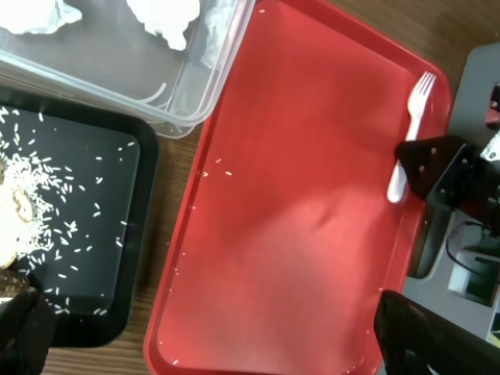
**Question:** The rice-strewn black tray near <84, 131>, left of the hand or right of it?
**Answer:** Left, that's it.

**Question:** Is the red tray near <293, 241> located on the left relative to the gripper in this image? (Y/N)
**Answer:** N.

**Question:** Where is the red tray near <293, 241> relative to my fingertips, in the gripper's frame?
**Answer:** Move the gripper 0.086 m to the right, 0.141 m down and 0.235 m forward.

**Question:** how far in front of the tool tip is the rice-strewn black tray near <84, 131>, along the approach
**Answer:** Something like 0.207 m.

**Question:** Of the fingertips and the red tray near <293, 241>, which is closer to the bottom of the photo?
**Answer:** The fingertips are closer to the bottom edge than the red tray near <293, 241>.

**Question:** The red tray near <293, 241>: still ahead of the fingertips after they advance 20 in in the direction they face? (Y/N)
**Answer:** N.

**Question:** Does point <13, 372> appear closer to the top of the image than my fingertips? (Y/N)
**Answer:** N.

